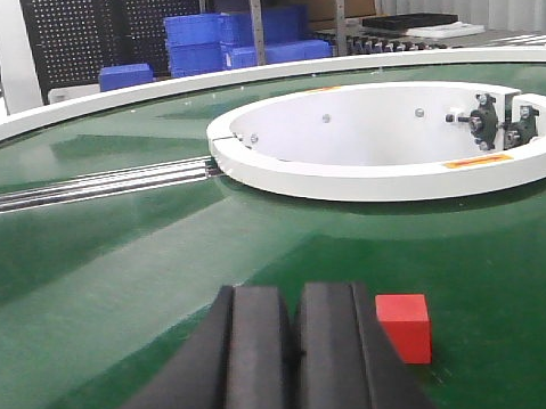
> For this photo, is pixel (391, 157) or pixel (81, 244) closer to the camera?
Pixel (81, 244).
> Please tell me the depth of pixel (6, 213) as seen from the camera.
~77.4 centimetres.
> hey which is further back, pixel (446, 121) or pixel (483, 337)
Pixel (446, 121).
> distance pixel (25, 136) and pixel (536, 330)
~114.2 centimetres.
